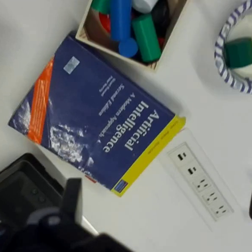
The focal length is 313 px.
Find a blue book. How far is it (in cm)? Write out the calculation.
Location: (91, 115)
Endpoints: (50, 85), (151, 161)
Size in pixels = √((151 − 50)² + (161 − 85)²) = 126 px
Physical size ≈ 21.8 cm
Distance from the camera = focal length × physical size / size in pixels = 313 × 21.8 / 126 = 54.2 cm
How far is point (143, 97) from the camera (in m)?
0.518
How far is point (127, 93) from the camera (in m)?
0.515
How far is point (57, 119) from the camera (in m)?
0.528
